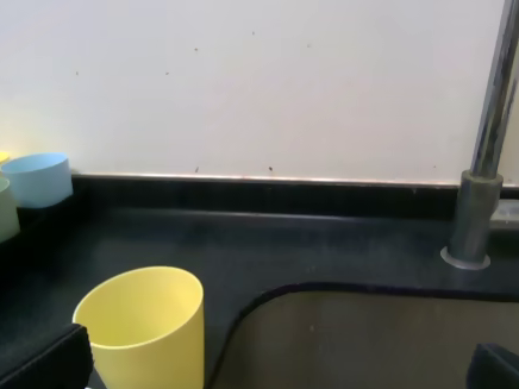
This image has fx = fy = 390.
Operator: Would shoving the faucet leftward bring it closer to the middle of the picture?
A: yes
B: no
Robot: A: yes
Operator: After swapping the faucet with the yellow cup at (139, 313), is the yellow cup on the left or right side of the faucet, as seen by the camera?
A: left
B: right
Robot: B: right
Operator: To turn away from the yellow cup, should the wrist camera pan right or left?
A: left
B: right
Robot: B: right
Operator: Sweeping your gaze down the frame from its upper edge, which would you notice first, the yellow cup or the faucet?
A: the faucet
B: the yellow cup
Robot: A: the faucet
